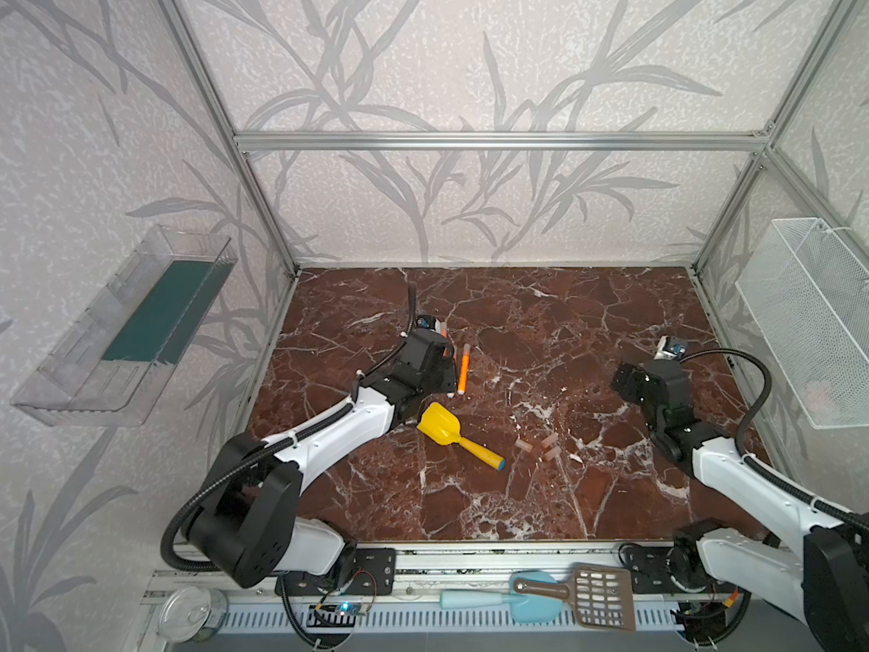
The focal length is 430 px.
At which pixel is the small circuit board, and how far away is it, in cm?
(343, 613), 71.4 cm
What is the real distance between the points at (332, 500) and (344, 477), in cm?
4.7
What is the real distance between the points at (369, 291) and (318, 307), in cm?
13.9
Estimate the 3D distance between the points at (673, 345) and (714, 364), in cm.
35.7
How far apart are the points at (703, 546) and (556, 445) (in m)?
0.321
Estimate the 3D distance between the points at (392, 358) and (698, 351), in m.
0.519
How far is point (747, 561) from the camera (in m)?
0.557
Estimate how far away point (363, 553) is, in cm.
76.5
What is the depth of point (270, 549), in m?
0.440
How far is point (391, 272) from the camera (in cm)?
122.8
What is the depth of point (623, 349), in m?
1.060
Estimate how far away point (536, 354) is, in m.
1.050
